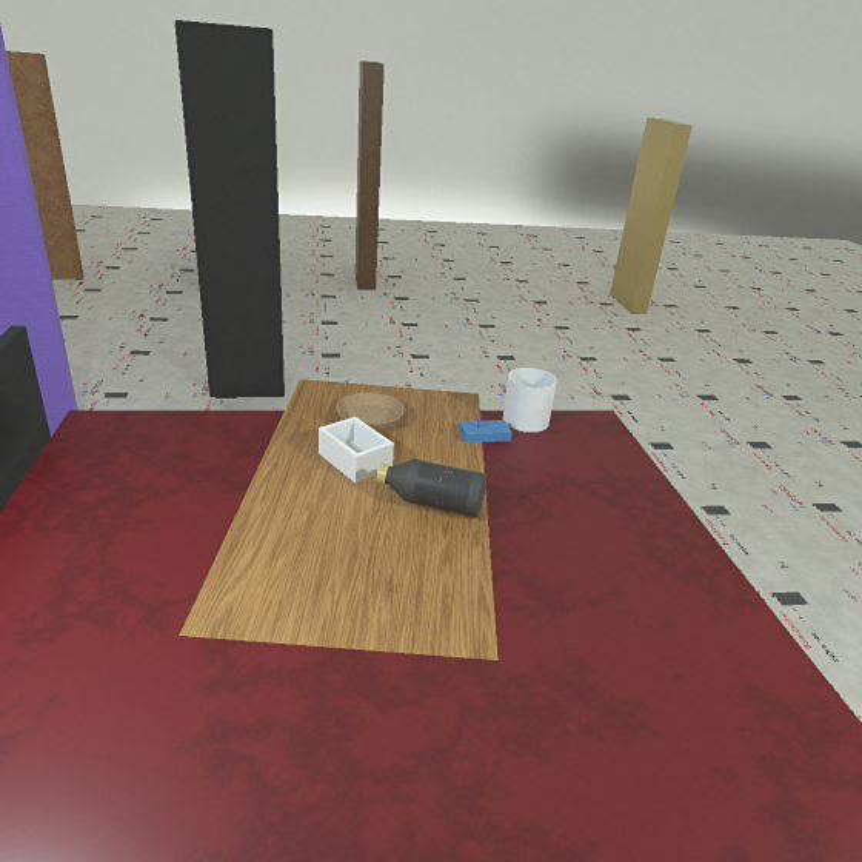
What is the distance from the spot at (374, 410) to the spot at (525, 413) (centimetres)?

about 26.5 centimeters

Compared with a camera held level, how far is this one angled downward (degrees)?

about 29°

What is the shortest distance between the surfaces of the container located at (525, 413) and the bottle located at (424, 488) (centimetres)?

about 23.8 centimeters

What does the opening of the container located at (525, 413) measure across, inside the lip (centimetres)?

about 7.9 centimeters

